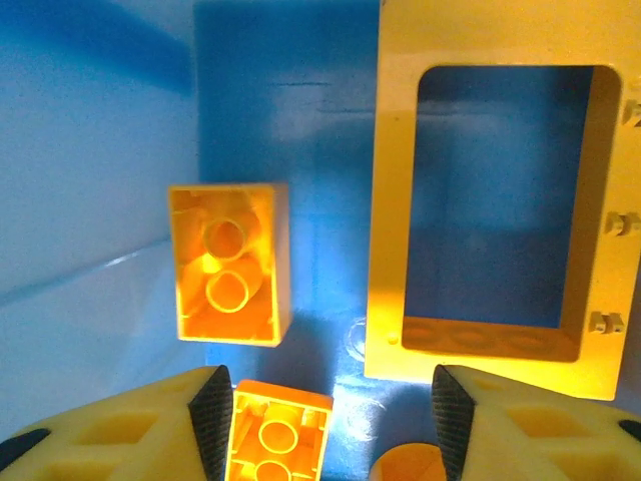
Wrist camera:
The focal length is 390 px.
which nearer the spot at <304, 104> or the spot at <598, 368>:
the spot at <598, 368>
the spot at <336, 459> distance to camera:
15.1 cm
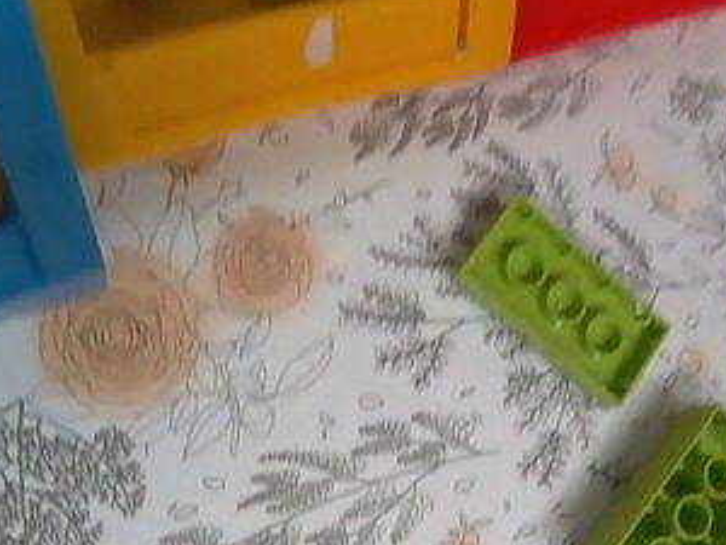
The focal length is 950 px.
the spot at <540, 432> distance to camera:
27.9 cm
